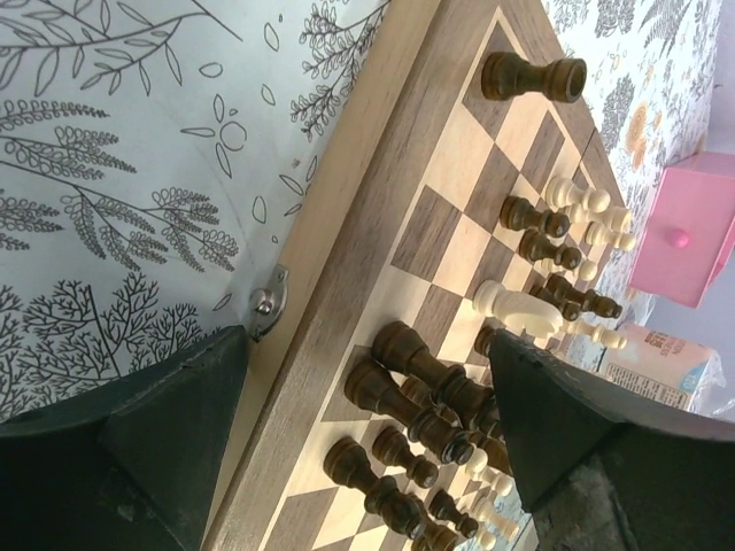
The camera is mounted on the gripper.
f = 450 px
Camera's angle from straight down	51°
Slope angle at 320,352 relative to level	1°
